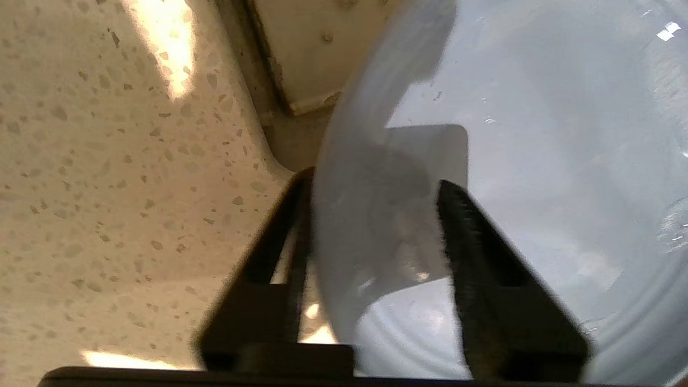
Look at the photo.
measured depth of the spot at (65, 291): 12.2 cm
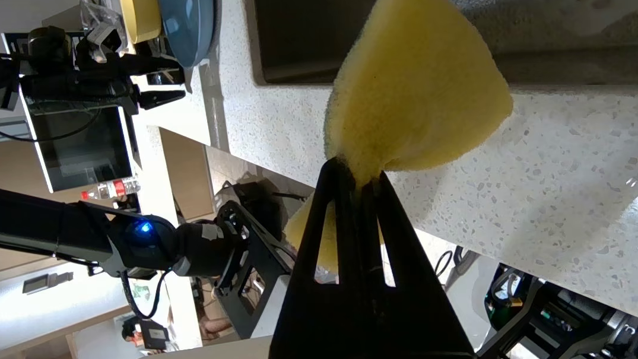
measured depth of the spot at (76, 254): 48.6 cm
